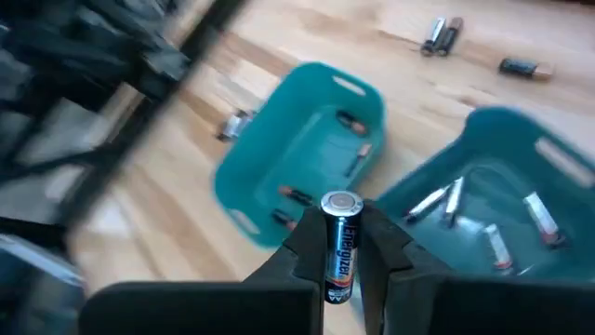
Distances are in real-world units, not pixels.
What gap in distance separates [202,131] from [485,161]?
1.409 feet

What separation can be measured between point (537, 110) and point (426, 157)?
0.117 m

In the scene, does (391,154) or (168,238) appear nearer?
(391,154)

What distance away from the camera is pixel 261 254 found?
39.5 cm

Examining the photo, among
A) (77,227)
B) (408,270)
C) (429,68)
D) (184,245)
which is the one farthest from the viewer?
(77,227)

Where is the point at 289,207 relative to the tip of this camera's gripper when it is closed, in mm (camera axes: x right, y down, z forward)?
(-25, 28, 286)

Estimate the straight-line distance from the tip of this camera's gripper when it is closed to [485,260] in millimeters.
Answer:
245

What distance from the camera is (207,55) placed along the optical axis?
0.600 metres

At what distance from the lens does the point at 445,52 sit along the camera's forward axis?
366 millimetres

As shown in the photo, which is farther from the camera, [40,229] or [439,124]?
[40,229]

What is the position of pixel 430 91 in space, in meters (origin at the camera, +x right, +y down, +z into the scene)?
(0.158, -0.096, 0.365)

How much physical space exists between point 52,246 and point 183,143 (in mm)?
341

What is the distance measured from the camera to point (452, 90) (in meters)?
0.354

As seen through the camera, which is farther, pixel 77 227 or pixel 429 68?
pixel 77 227

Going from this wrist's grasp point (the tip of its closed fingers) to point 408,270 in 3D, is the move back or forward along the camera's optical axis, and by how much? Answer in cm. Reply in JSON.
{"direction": "back", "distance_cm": 4.6}

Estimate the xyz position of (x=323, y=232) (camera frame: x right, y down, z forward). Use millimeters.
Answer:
(6, 17, 85)

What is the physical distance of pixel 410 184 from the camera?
0.303m

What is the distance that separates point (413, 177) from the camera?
0.295 meters

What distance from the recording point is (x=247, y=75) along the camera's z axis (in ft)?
1.725

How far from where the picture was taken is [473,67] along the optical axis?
35.1 centimetres

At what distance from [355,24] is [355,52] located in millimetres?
52

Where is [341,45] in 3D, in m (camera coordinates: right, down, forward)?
(0.062, -0.189, 0.453)

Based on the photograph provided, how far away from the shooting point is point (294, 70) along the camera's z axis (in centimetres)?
36.8

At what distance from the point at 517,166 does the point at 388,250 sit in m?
0.282

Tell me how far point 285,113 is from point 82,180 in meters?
0.489

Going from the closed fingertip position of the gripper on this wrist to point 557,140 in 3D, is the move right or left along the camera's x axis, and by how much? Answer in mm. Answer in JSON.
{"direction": "right", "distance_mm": 183}

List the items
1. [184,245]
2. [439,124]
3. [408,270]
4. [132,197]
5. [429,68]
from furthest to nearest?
1. [132,197]
2. [184,245]
3. [429,68]
4. [439,124]
5. [408,270]
